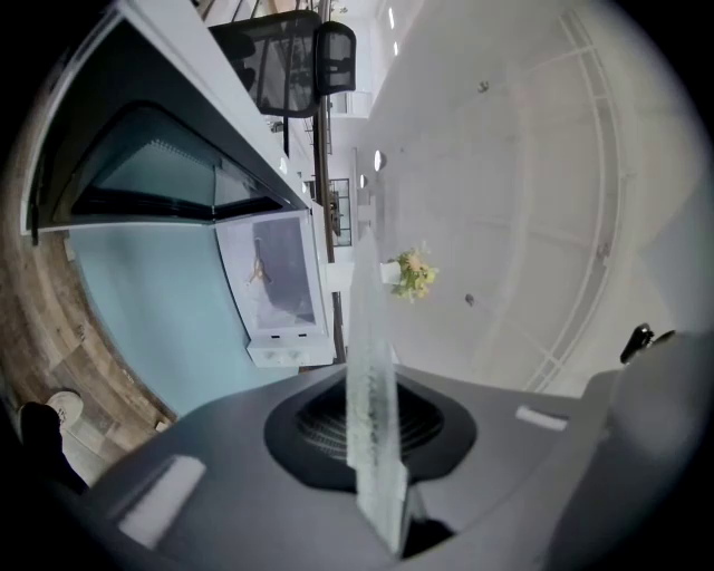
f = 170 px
Find the depth of the surface at (220,376). I need it in cm.
28.3 cm.
How far off is the surface at (277,360) from whoever took this picture? I need it in cm.
42.3 cm.
Give me the range from the camera to the surface at (248,153). I need it in cm.
8.8 cm.
